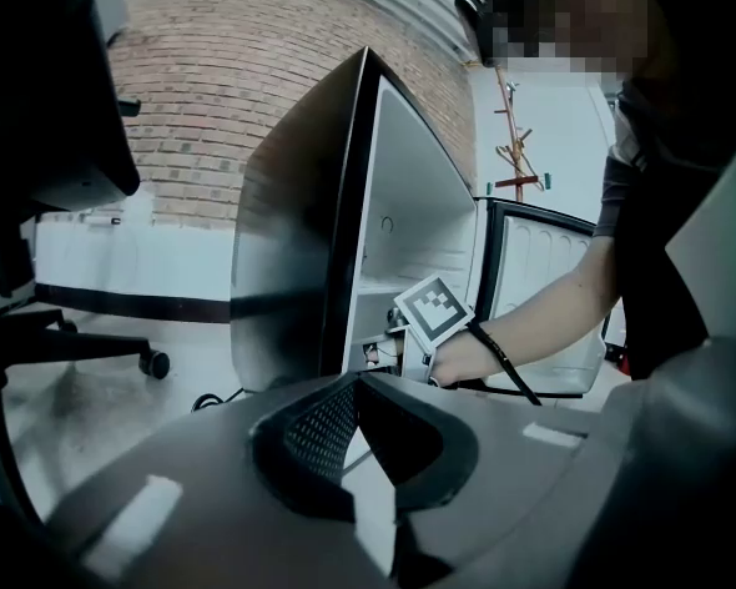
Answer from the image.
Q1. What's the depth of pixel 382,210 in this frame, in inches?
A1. Around 17.9 inches

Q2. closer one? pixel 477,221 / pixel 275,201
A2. Pixel 275,201

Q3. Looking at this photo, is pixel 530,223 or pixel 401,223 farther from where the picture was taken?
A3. Pixel 401,223

